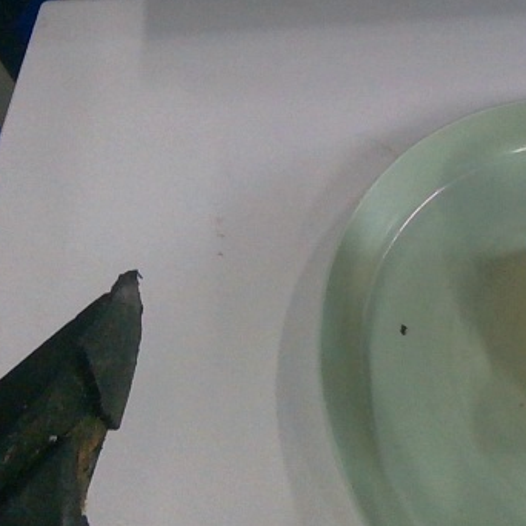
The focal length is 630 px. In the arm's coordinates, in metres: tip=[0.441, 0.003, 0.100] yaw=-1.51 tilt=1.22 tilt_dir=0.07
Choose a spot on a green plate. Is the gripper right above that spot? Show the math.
Green plate: pixel (446, 405)
Going straight down, the gripper lands at: (390, 472)
Error right in the image ≈ 0.018 m
Error up in the image ≈ 0.018 m
Image right, in the arm's axes = (cos(yaw), sin(yaw)) = (cos(-1.51), sin(-1.51)) = (0.061, -0.998)
Image up, in the arm's axes = (-sin(yaw), cos(yaw)) = (0.998, 0.061)
Move = error right × image right + error up × image up = 0.018 × (0.061, -0.998) + 0.018 × (0.998, 0.061) = (0.019, -0.017) m
Goal = tip + move = (0.441, 0.003) + (0.019, -0.017) = (0.460, -0.014) m
Distance to move = √(0.019² + (-0.017)²) = 0.025 m
Lined up (within 0.02 m)? 0.025 ≥ 0.02, so no
